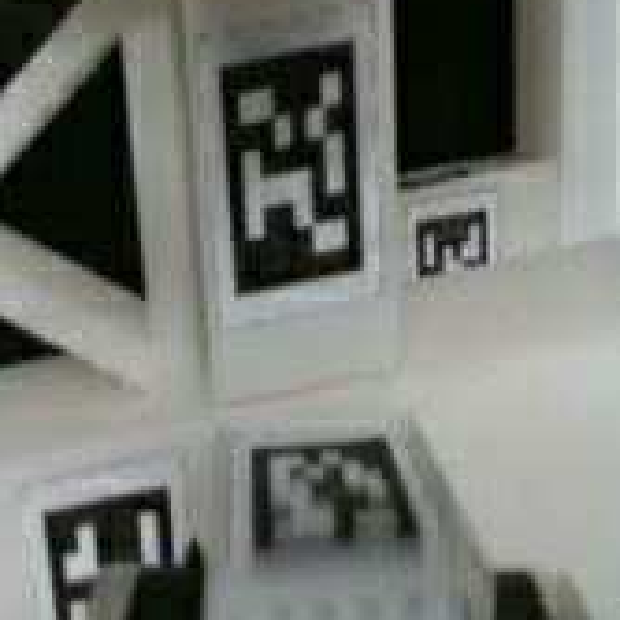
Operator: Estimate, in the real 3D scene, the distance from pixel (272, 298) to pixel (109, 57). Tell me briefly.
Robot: Approximately 11.3 cm.
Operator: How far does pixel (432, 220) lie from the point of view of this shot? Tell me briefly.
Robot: I'd estimate 17.0 cm.
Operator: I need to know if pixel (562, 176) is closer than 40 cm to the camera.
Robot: yes
